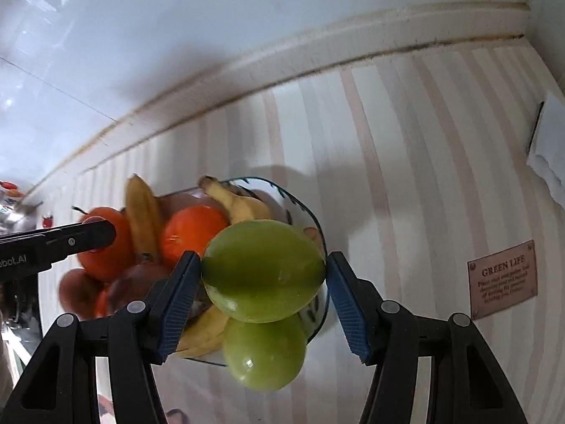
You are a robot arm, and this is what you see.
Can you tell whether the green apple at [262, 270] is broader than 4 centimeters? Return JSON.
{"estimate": true}
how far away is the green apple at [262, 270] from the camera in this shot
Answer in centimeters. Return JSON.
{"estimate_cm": 10.1}
